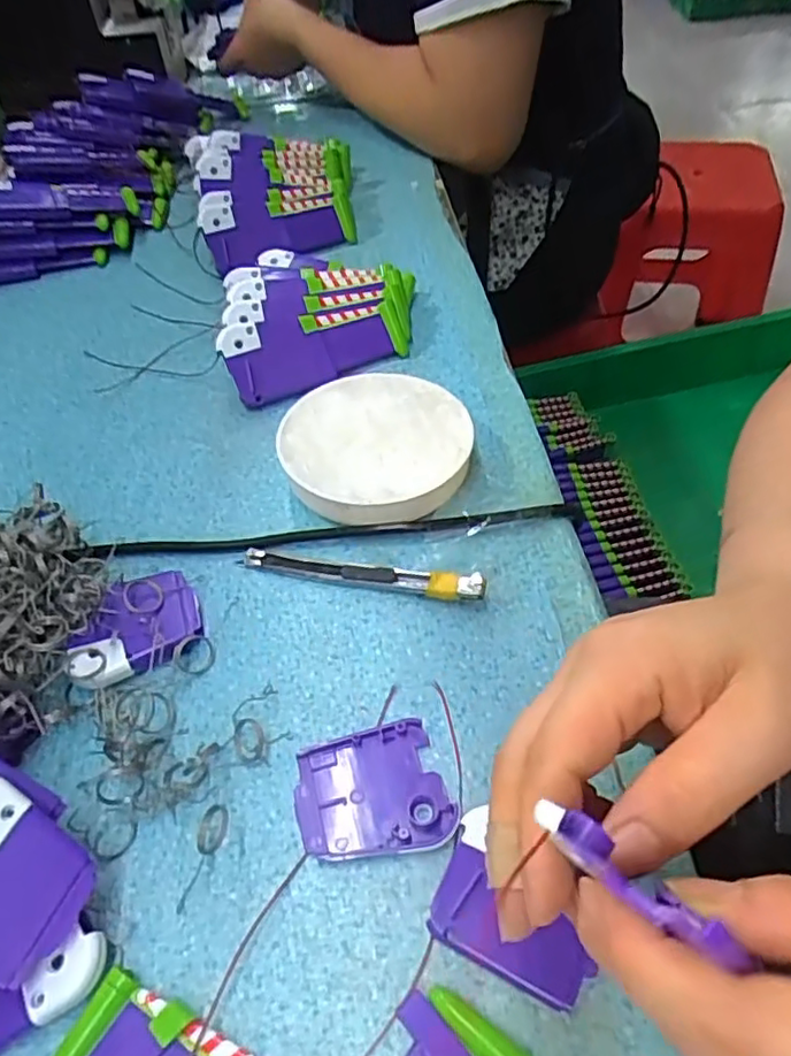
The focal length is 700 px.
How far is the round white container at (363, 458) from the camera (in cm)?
39.5
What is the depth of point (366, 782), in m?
0.286
